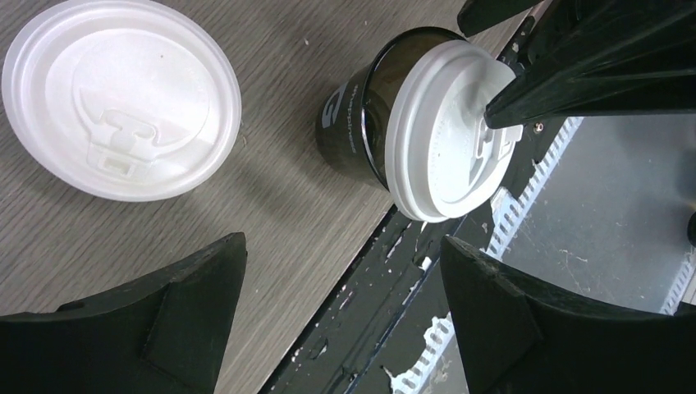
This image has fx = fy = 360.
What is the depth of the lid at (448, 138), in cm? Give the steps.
True size ≈ 8.3 cm
Edge pixels: (413, 218), (487, 53)
Size in the image = √((487 − 413)² + (218 − 53)²) = 181 px
Depth = focal length × true size / size in the image = 360 × 8.3 / 181 = 16.5 cm
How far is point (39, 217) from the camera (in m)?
0.181
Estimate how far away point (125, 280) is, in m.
0.202
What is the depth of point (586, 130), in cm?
38.5
